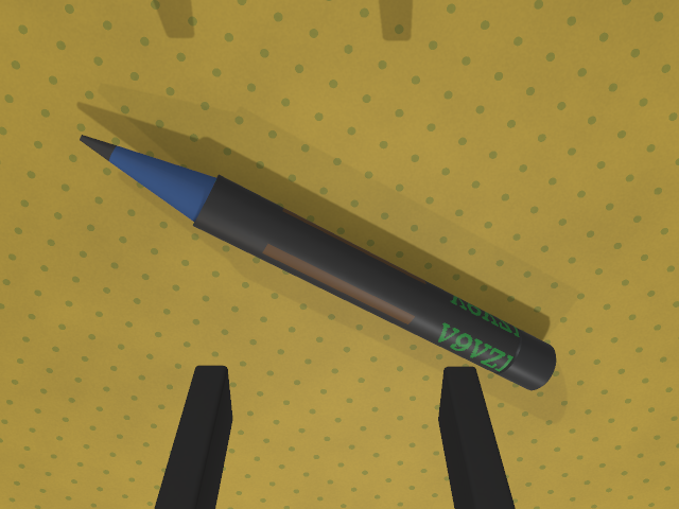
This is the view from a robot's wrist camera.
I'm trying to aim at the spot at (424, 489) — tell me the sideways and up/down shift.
right by 3.2 centimeters, down by 10.9 centimeters
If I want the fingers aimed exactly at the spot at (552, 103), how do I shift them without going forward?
right by 5.6 centimeters, up by 3.4 centimeters
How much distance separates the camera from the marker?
17.6 centimeters
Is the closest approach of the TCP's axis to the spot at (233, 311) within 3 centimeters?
nope
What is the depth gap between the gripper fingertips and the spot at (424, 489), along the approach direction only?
6.8 centimeters
